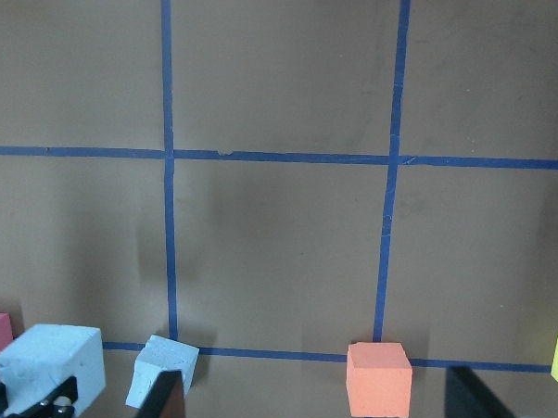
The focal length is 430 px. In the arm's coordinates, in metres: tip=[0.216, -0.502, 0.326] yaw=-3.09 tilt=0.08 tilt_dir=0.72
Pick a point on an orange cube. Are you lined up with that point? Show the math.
Orange cube: at (380, 377)
Spot straight below the gripper: (309, 226)
Offset right in the image ≈ 0.074 m
Offset up in the image ≈ -0.158 m
Image right, in the arm's axes = (cos(yaw), sin(yaw)) = (cos(-3.09), sin(-3.09)) = (-0.999, -0.052)
Image up, in the arm's axes = (-sin(yaw), cos(yaw)) = (0.052, -0.999)
Move = offset right × image right + offset up × image up = 0.074 × (-0.999, -0.052) + (-0.158) × (0.052, -0.999) = (-0.082, 0.154) m
Target = tip + move = (0.216, -0.502) + (-0.082, 0.154) = (0.134, -0.348) m
Length of the move = √((-0.082)² + 0.154²) = 0.174 m
Lined up (within 0.02 m)? 0.174 ≥ 0.02, so no
